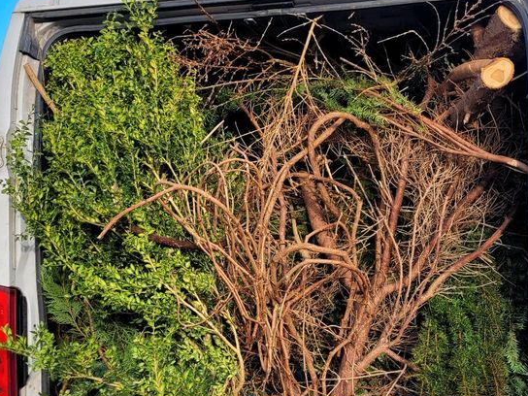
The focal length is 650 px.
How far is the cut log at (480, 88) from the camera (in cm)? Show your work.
Opposite edges: (445, 118), (509, 58)
Real size ≈ 38.0 cm
Apparent size = √((509 - 445)² + (118 - 58)²) = 88 px
Depth = focal length × real size / apparent size = 650 × 38.0 / 88 = 280.7 cm
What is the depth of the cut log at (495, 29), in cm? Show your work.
Opposite edges: (499, 5), (499, 57)
Real size ≈ 20.8 cm
Apparent size = 57 - 5 = 52 px
Depth = focal length × real size / apparent size = 650 × 20.8 / 52 = 260.0 cm
